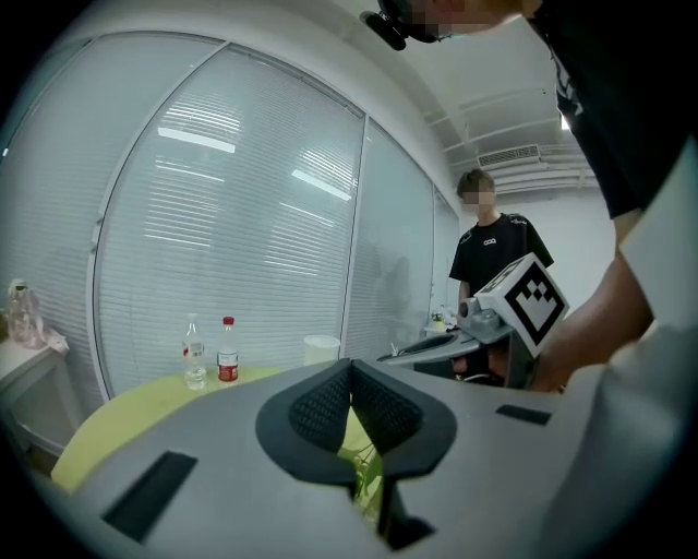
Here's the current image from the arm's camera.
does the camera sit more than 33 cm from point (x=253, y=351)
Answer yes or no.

yes

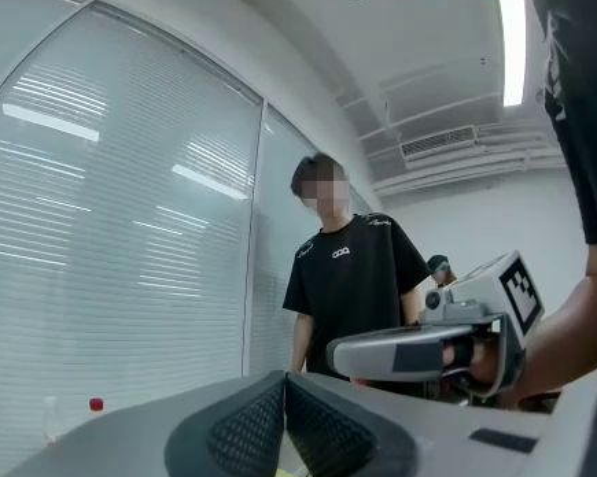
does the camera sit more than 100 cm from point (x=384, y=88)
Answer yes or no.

yes

